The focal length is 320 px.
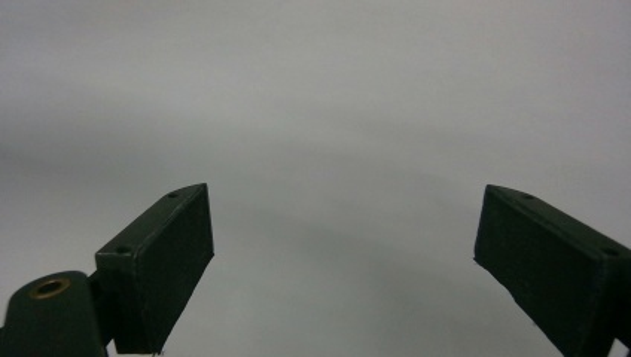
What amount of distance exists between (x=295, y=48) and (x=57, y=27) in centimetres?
17.5

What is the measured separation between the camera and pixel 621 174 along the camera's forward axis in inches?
6.77

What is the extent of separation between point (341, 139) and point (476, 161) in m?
0.077

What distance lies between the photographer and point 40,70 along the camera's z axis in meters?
0.216

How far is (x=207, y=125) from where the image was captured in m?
0.198

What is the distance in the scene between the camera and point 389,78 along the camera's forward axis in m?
0.203

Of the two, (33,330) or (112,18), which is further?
(112,18)

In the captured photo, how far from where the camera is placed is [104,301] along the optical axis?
63mm

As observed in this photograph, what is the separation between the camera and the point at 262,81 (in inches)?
8.12

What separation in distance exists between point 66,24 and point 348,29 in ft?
0.670

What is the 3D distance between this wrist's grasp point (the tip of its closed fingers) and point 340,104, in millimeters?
100

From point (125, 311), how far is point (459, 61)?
21.6 cm

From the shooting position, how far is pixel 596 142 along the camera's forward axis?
17.9cm

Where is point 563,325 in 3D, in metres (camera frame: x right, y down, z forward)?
(0.055, 0.033, 0.071)

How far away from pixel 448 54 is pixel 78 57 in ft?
0.815

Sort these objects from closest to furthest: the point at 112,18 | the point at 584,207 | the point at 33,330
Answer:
the point at 33,330 → the point at 584,207 → the point at 112,18

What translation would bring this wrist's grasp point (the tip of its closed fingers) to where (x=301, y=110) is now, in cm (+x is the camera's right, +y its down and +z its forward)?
(-1.7, -4.8, 8.6)

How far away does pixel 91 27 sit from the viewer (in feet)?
0.757

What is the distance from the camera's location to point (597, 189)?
0.559 ft

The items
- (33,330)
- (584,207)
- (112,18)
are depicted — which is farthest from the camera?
(112,18)

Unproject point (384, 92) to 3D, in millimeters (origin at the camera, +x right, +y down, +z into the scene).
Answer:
(43, -53, 199)

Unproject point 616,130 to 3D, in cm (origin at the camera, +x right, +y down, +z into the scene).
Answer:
(17.0, -2.7, 18.1)

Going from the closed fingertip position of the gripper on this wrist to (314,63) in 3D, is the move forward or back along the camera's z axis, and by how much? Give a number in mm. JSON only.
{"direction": "forward", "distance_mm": 97}

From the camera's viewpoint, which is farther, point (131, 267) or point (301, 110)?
point (301, 110)

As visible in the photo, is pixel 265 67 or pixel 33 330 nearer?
pixel 33 330

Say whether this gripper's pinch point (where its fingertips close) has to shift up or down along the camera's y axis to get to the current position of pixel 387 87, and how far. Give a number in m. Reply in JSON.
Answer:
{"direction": "up", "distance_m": 0.063}
